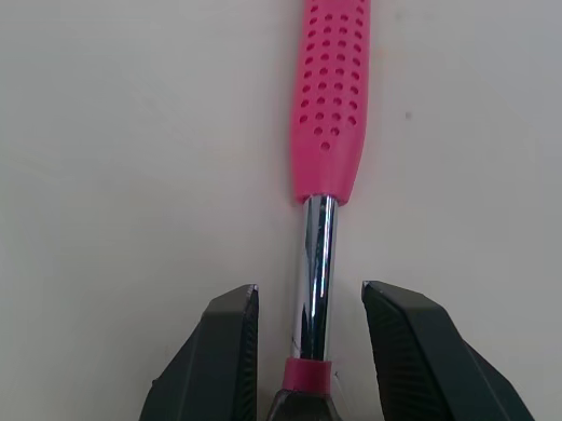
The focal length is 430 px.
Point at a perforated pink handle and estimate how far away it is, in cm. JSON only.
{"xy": [330, 97], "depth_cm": 11.4}
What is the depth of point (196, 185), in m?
0.12
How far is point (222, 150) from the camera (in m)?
0.13
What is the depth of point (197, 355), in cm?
6.7
